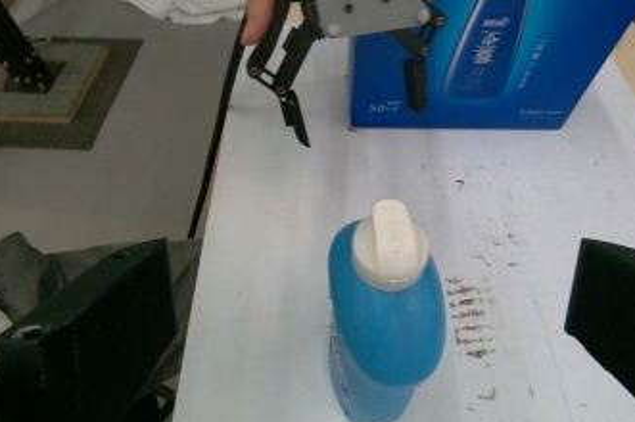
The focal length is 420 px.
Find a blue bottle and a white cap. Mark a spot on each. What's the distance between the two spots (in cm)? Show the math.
Blue bottle: pixel (386, 350), depth ~ 18.3 cm
White cap: pixel (392, 244), depth ~ 16.7 cm
Offset across the image ~ 4.7 cm
Depth offset = 18.3 - 16.7 = 1.6 cm
Total distance = sqrt(offset across the image**2 + depth offset**2) = sqrt(4.7**2 + 1.6**2) = 5.0 cm
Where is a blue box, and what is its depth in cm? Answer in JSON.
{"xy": [518, 50], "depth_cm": 39.6}
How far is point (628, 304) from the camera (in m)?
0.079
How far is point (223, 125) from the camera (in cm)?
50.0
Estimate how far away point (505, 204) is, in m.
0.422
